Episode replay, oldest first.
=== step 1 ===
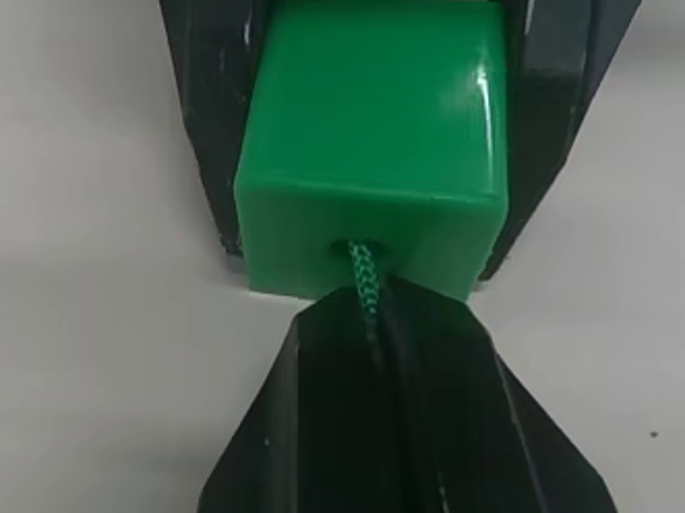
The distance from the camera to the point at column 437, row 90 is nine centimetres.
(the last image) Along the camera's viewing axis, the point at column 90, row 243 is eleven centimetres out.
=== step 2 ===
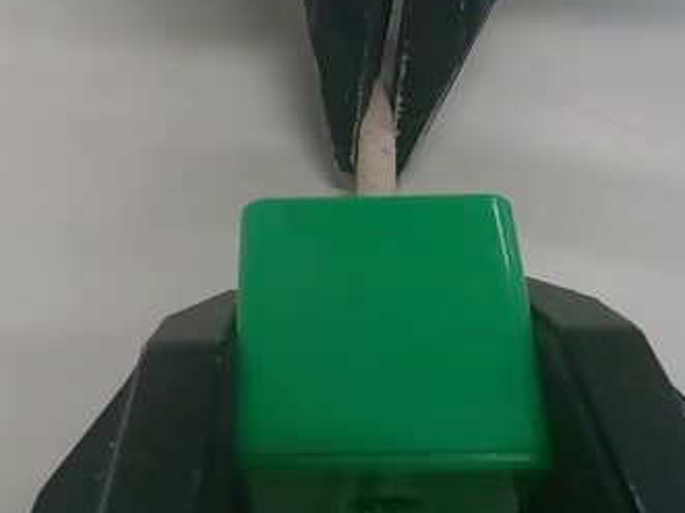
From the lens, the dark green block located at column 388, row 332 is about eight centimetres away.
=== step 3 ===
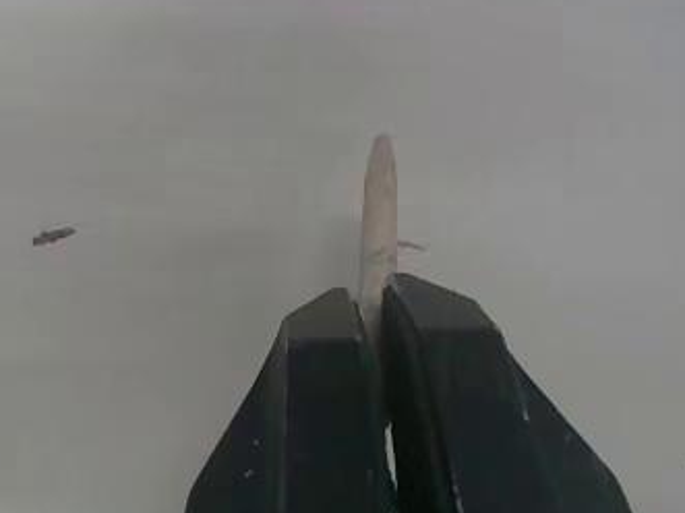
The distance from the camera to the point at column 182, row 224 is fifteen centimetres.
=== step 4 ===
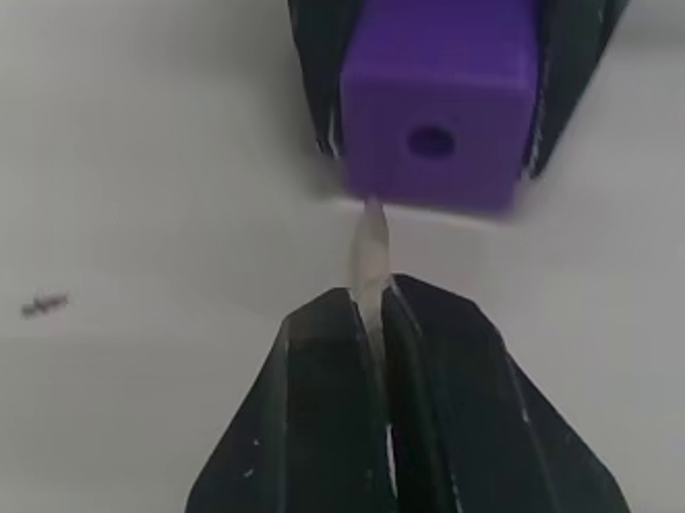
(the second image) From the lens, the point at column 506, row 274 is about eight centimetres away.
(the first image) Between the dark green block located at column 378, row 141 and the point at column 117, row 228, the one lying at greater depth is the point at column 117, row 228.
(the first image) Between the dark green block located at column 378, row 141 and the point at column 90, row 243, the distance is five centimetres.
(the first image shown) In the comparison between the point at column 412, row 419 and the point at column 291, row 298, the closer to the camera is the point at column 412, row 419.
